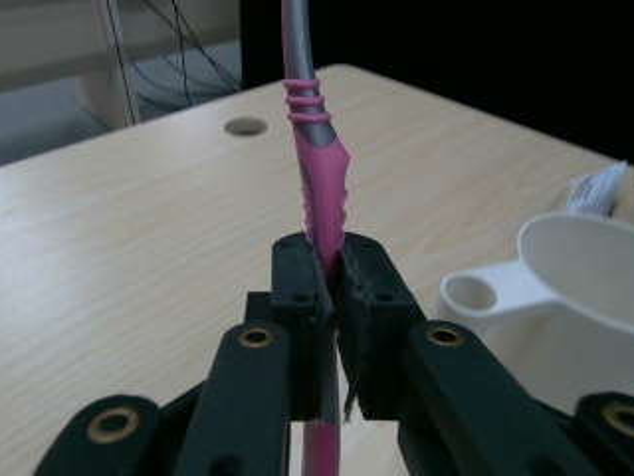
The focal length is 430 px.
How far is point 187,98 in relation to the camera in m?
2.08

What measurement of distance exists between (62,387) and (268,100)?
1.389ft

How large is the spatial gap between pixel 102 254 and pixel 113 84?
1527 mm

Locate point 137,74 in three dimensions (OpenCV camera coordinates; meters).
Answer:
(-0.872, -0.794, 2.030)

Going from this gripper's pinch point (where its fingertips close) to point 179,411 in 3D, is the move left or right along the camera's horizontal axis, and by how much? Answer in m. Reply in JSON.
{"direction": "left", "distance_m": 0.023}

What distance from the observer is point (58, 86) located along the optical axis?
7.188ft

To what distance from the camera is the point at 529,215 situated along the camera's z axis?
38.8 cm

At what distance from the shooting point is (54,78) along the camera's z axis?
140.6cm

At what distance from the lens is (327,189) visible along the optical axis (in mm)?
91

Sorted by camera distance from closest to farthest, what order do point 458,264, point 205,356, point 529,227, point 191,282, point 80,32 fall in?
point 529,227, point 205,356, point 191,282, point 458,264, point 80,32

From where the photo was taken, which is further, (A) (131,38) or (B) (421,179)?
(A) (131,38)

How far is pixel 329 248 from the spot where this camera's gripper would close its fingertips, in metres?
0.02

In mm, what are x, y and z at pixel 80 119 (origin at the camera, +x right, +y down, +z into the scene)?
(-1112, -554, 1944)

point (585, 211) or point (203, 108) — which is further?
point (203, 108)

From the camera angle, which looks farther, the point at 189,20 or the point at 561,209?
the point at 189,20

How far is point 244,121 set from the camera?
50.3cm

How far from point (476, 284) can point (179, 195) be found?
28.1cm

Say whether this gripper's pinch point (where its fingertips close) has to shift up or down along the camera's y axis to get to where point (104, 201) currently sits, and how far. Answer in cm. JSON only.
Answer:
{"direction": "up", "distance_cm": 4.0}

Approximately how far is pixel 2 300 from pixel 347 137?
14.01 inches

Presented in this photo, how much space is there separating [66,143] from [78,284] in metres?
1.79

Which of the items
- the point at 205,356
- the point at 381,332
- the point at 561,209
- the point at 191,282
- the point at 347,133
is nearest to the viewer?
the point at 381,332

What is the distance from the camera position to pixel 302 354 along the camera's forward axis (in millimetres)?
78

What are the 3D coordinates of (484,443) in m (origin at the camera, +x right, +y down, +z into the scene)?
(0.019, 0.024, 0.050)

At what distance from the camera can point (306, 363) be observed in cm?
7.8

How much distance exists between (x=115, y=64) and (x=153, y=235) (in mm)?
1482

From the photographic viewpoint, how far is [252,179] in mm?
405

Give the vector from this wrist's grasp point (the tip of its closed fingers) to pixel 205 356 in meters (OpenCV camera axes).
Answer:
(-0.069, 0.063, 0.139)
